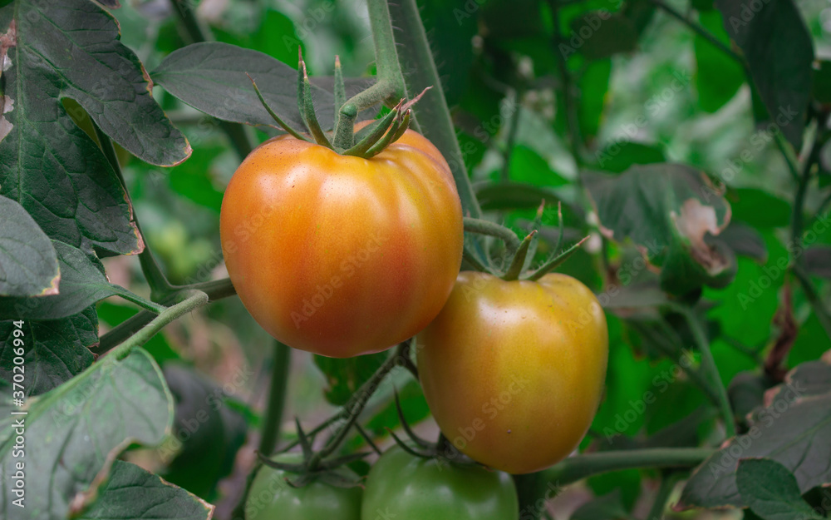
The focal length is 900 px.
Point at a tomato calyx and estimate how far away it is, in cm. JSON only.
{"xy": [342, 118], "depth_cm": 25.7}
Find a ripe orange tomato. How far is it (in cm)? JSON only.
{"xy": [341, 242], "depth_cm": 24.7}
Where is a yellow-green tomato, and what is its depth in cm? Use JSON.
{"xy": [515, 368], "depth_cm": 28.8}
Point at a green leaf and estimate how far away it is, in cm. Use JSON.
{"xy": [233, 88], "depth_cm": 29.2}
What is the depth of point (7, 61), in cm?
26.9
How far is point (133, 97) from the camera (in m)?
0.280
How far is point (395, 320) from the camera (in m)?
0.261
